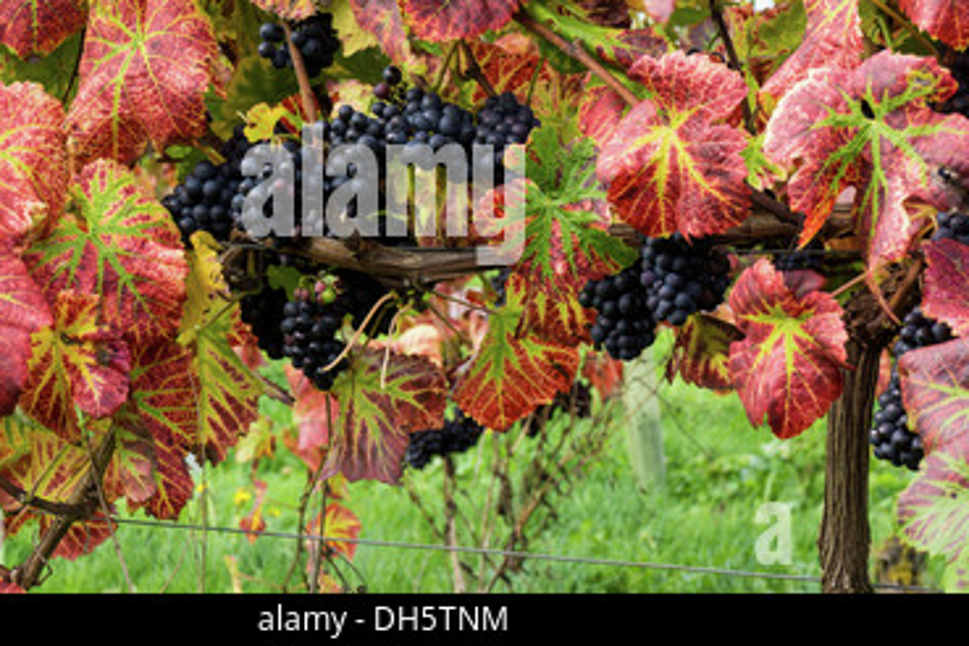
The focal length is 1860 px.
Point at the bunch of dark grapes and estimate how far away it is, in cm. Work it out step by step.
Pixel: (891, 400)
Edge pixels: (888, 460), (920, 308)
Apparent size = sqrt((920 - 888)^2 + (460 - 308)^2) = 155 px
Real size ≈ 12.0 cm
Distance = focal length * real size / apparent size = 1860 * 12.0 / 155 = 144.0 cm
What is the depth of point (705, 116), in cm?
116.9
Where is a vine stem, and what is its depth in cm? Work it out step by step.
Pixel: (576, 56)
Edge pixels: (516, 14), (639, 101)
Apparent size = sqrt((639 - 516)^2 + (101 - 14)^2) = 151 px
Real size ≈ 10.3 cm
Distance = focal length * real size / apparent size = 1860 * 10.3 / 151 = 126.9 cm
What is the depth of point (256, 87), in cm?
139.7
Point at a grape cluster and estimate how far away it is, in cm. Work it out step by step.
Pixel: (211, 193)
Edge pixels: (182, 237), (242, 129)
Apparent size = sqrt((242 - 182)^2 + (237 - 129)^2) = 124 px
Real size ≈ 8.9 cm
Distance = focal length * real size / apparent size = 1860 * 8.9 / 124 = 133.5 cm
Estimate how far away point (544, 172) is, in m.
1.230
